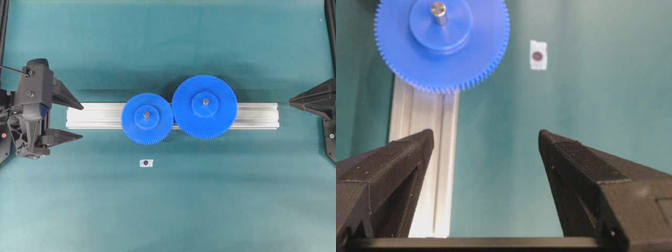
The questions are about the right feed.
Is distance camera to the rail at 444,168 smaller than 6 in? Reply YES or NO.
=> NO
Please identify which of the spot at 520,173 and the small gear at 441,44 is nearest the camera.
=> the small gear at 441,44
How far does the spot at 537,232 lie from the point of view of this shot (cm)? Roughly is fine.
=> 33 cm
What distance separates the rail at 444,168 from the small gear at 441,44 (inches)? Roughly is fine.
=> 5 in
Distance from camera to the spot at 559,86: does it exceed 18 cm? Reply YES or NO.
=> YES
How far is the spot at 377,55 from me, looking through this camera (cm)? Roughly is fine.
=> 36 cm
